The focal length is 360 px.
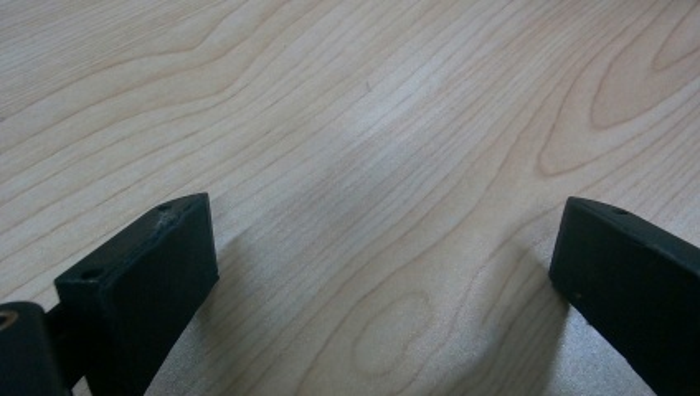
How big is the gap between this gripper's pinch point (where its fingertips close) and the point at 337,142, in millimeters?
29

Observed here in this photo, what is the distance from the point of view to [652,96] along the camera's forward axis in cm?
12.4

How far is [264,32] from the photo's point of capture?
13.6 centimetres

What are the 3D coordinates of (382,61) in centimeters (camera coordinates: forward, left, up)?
(13.0, -1.2, 5.0)

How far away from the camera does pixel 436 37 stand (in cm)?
13.5

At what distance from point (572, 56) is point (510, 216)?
72 millimetres

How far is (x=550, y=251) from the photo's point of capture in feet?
0.329

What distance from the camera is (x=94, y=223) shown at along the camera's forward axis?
10.4cm

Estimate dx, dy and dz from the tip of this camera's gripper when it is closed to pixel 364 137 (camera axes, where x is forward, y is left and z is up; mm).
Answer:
(3, 5, 27)

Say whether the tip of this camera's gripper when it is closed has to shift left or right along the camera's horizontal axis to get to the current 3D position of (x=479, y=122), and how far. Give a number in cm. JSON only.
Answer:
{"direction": "right", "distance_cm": 3.3}

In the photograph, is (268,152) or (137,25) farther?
(137,25)

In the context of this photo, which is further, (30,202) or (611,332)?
(30,202)

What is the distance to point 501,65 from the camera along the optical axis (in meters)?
0.129

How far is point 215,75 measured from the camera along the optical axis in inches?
5.02

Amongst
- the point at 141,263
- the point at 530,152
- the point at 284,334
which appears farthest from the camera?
the point at 530,152

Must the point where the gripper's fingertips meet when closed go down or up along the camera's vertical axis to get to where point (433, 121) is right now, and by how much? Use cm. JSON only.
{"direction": "up", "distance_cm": 3.3}

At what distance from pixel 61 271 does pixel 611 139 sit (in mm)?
171

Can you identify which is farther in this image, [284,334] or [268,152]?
[268,152]

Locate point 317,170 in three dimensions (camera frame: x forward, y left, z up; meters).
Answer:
(0.111, 0.010, 0.009)

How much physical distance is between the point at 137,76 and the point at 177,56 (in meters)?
0.016

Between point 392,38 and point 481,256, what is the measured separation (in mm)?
87

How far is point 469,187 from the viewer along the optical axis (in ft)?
0.357

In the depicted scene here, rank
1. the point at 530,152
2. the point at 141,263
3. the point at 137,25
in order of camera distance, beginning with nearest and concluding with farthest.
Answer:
1. the point at 141,263
2. the point at 530,152
3. the point at 137,25

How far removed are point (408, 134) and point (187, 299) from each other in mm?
80

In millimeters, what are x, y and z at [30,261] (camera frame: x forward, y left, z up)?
(99, 89, -18)

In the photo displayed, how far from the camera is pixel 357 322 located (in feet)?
0.303

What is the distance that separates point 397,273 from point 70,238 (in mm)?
94
